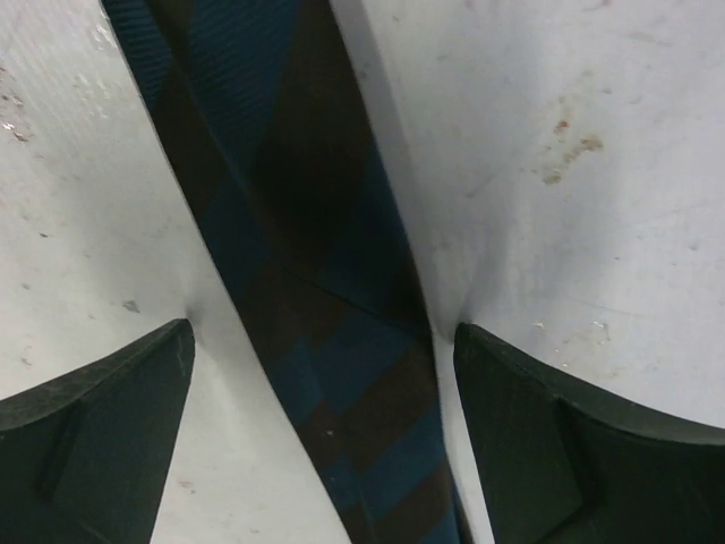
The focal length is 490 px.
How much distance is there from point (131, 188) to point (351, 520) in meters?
0.16

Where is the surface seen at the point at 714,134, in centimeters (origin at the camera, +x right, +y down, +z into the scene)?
(8.0, -3.2, 11.7)

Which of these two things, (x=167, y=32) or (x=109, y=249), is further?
(x=109, y=249)

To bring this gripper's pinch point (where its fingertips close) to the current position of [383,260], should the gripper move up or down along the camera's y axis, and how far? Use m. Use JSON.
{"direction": "up", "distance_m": 0.021}

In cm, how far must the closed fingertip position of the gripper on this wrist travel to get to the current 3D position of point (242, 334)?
2.6

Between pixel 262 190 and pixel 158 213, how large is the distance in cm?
3.2

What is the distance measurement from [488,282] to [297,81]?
7.5 cm

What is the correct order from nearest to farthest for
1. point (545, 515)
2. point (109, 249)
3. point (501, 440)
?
point (545, 515), point (501, 440), point (109, 249)

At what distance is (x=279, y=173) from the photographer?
11.6cm

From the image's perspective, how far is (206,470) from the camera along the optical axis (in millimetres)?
194

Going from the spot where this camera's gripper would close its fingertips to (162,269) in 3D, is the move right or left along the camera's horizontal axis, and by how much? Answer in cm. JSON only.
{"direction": "left", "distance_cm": 4.5}

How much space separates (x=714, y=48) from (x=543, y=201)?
0.148 ft

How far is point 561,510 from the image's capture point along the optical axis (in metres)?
0.08

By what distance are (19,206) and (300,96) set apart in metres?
0.08

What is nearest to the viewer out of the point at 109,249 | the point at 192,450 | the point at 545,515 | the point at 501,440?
the point at 545,515

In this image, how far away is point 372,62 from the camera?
0.351 ft

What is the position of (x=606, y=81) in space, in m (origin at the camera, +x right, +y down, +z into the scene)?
(0.053, -0.042, 0.110)

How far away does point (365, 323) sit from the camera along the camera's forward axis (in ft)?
0.46

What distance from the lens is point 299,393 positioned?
0.16m

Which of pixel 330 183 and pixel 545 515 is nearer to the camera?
pixel 545 515

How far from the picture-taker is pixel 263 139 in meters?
0.11

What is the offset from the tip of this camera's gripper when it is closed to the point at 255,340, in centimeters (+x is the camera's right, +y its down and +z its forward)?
(-2.2, 0.3, 0.4)

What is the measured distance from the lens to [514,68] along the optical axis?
0.11 metres

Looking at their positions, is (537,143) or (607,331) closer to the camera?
(537,143)

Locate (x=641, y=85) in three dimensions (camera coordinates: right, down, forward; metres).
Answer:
(0.061, -0.041, 0.110)

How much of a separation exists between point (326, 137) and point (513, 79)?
0.04 metres

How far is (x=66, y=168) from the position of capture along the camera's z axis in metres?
0.12
